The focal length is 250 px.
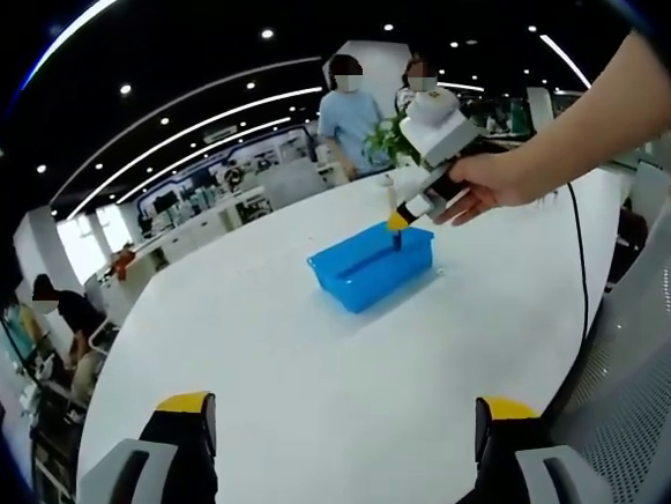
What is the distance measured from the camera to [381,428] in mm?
166

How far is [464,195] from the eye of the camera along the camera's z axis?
0.871ft

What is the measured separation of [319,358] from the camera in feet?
0.86

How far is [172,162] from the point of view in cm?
436.5

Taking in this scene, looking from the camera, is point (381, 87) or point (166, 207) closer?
point (381, 87)

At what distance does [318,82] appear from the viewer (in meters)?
3.95

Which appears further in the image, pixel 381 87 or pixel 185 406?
pixel 381 87

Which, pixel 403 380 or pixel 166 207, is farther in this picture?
pixel 166 207

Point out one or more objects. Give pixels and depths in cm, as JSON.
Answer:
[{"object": "table", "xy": [312, 362], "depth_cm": 26.1}]

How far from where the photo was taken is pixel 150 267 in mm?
2669

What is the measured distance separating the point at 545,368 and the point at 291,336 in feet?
1.02

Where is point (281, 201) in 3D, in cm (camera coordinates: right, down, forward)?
(-39.2, -36.7, 171.1)

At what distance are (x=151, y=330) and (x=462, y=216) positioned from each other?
68.7cm

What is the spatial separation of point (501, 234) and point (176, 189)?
19.147 ft

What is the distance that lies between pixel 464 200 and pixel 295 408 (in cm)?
30.7

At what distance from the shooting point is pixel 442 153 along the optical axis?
0.22m

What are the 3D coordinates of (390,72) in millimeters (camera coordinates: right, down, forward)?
(661, -2339, 2452)

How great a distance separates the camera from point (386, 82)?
2527 millimetres
